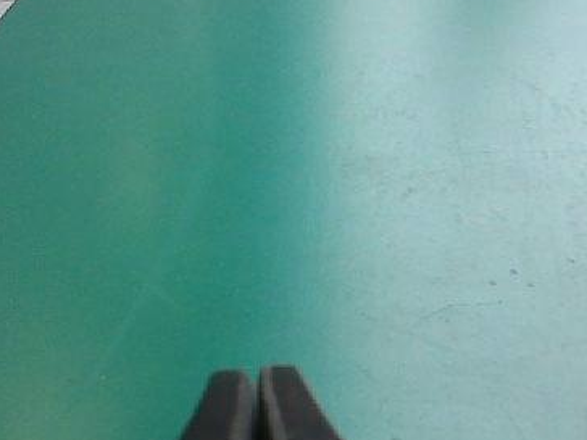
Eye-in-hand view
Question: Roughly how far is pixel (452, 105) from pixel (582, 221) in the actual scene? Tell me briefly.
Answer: Pixel (582, 221) lies at a distance from pixel (452, 105) of about 0.129 m.

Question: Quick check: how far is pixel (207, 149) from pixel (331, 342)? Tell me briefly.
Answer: Going straight from pixel (207, 149) to pixel (331, 342) covers 0.171 m.

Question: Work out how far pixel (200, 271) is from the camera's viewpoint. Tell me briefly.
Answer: The camera is separated from pixel (200, 271) by 0.387 m.

